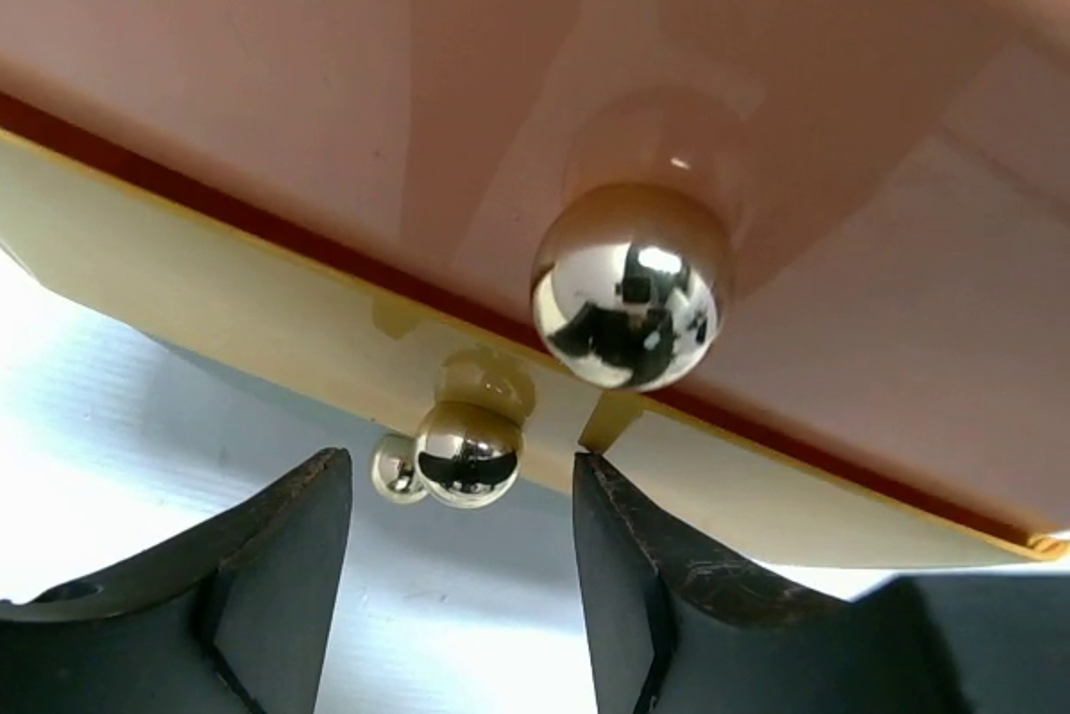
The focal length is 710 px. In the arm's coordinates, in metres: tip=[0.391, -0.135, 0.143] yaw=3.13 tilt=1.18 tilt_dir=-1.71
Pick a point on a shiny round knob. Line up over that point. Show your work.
Shiny round knob: pixel (630, 269)
Spot straight below the gripper: (458, 466)
Gap right in the image ≈ -0.004 m
Gap up in the image ≈ 0.008 m
Image right, in the arm's axes = (cos(yaw), sin(yaw)) = (cos(3.13), sin(3.13)) = (-1.000, 0.012)
Image up, in the arm's axes = (-sin(yaw), cos(yaw)) = (-0.012, -1.000)
Move = gap right · image right + gap up · image up = -0.004 · (-1.000, 0.012) + 0.008 · (-0.012, -1.000) = (0.004, -0.008) m
Goal = tip + move = (0.391, -0.135) + (0.004, -0.008) = (0.395, -0.143) m
Distance to move = √(0.004² + (-0.008)²) = 0.009 m
Lined up to begin with (within 0.02 m)? 0.009 < 0.02, so yes
